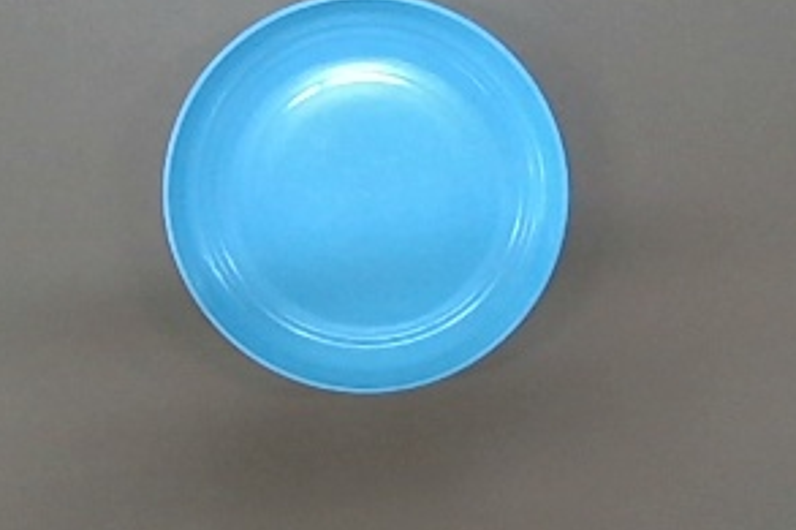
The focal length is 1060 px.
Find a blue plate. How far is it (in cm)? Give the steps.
Position in the image: (365, 172)
Edges: (164, 191), (566, 191)
Size in pixels = 566 − 164 = 402 px
True size ≈ 19.7 cm
Distance from the camera = focal length × true size / size in pixels = 1060 × 19.7 / 402 = 51.9 cm
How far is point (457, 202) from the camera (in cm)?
53.5
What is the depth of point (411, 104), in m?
0.526
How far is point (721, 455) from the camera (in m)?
0.569
